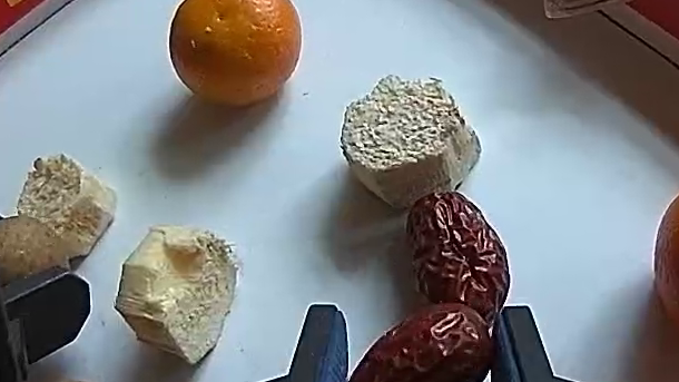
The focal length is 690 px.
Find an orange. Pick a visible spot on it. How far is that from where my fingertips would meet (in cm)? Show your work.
Where the fingertips would meet: at (413, 346), depth ≈ 12.9 cm
Orange: at (237, 31), depth ≈ 15.7 cm
Forward = object depth - fingertip depth = 15.7 - 12.9 = 2.8 cm
Right of the fingertips ≈ -4.1 cm
Down from the fingertips ≈ -6.6 cm
Distance = √(forward² + right² + down²) = √(2.8² + (-4.1)² + (-6.6)²) = 8.3 cm
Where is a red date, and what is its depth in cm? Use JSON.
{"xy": [435, 352], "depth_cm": 11.1}
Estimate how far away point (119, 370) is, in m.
0.14
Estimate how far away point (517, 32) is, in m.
0.18
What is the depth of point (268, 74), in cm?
16.4
